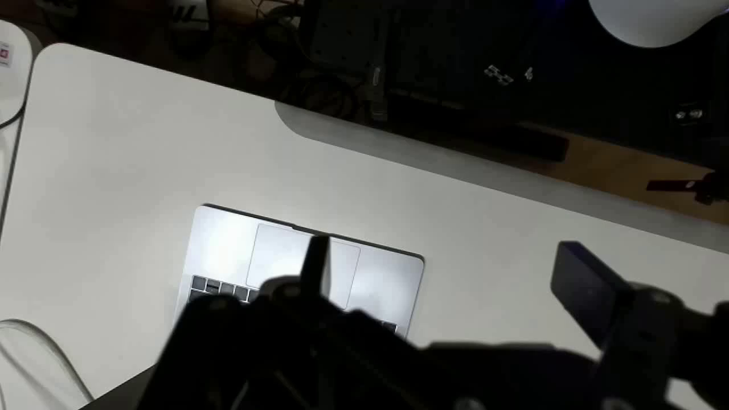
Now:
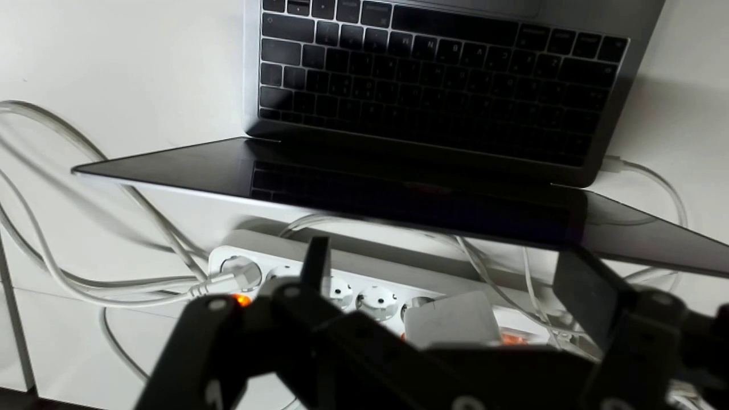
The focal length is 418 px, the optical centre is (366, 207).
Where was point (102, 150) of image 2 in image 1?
[69, 358]
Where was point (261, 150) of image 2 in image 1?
hidden
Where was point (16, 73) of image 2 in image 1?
[26, 305]
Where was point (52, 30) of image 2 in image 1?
[59, 284]
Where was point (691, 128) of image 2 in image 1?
hidden
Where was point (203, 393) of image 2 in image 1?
on the gripper
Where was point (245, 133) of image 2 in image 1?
hidden
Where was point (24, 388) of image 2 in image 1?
out of view
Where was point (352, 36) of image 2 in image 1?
hidden
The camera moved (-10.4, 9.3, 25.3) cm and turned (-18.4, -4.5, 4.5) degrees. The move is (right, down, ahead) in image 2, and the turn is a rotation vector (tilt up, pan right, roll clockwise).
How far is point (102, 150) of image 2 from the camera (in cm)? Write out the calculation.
Same point in image 1: (69, 358)
Lens distortion: small
Without the rotation = (69, 358) rotated by (18.4, 4.5, -4.5) degrees = (139, 233)
Shift in y = 233 - 150 = 83 px
Pixels from centre = 233 - 207 = 26 px
Depth = (focal length * move down - pixels from centre * move ahead) / shift = (418 * 9.3 - 26 * 25.3) / 83 = (3887.4 - 657.8) / 83 = 3229.6 / 83 = 38.9 cm
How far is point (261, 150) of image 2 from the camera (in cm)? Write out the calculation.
Same point in image 1: hidden, so can't triangulate
Depth by eye: about 30.3 cm
